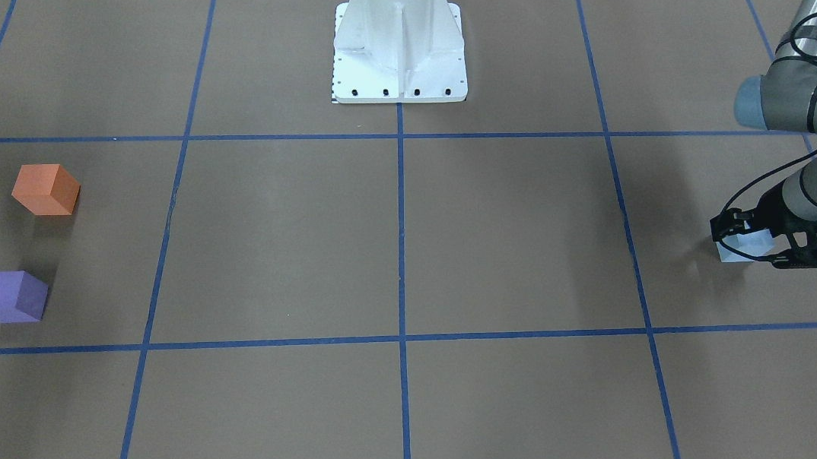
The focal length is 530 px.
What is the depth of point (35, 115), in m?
0.973
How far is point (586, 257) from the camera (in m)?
0.913
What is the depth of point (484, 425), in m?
0.784
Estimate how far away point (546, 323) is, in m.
0.859
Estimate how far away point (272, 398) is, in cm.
78.6
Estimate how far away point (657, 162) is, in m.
1.007
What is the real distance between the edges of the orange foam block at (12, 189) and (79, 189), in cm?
8.9
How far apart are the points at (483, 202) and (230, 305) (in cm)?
46.3
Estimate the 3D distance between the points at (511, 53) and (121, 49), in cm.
79.6
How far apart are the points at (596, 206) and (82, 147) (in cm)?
94.6
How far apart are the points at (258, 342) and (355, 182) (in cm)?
33.1
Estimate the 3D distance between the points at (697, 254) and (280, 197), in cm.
74.3
